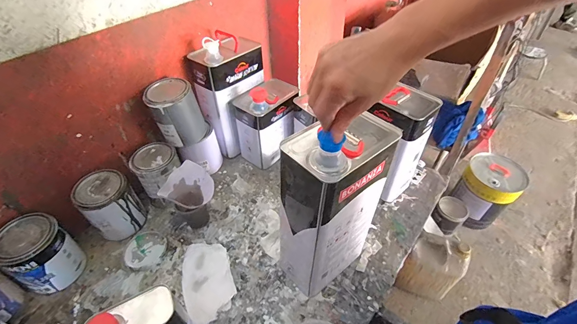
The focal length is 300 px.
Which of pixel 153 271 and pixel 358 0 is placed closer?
pixel 153 271

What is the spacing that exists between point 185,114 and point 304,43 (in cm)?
43.5

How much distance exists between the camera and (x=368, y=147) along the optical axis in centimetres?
41.8

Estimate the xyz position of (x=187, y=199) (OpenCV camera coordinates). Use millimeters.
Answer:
(-233, 86, 690)

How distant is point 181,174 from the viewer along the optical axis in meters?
0.69

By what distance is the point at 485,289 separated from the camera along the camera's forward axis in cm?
141.5

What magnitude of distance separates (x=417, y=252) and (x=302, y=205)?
0.82 metres

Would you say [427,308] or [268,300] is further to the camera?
[427,308]

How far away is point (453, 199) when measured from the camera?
161.8 cm

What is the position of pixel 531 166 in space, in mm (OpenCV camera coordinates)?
(1575, 31, 1936)

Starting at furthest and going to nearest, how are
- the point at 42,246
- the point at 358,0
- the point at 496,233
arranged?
the point at 496,233
the point at 358,0
the point at 42,246

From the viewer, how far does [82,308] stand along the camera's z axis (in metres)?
0.59

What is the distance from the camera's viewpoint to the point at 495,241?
1.58 metres

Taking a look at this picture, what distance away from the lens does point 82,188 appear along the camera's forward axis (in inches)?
24.85

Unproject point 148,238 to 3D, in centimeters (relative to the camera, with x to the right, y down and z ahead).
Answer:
(-32.5, 17.9, 69.7)

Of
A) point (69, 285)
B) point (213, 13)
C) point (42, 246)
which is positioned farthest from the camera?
point (213, 13)

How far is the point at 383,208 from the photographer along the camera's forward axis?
0.75 metres

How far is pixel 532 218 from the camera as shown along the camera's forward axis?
168.9 centimetres

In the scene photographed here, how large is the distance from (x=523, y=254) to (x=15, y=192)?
203.1cm

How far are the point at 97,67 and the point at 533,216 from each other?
84.67 inches

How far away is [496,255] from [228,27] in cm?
165.5

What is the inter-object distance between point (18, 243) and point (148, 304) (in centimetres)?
32.2
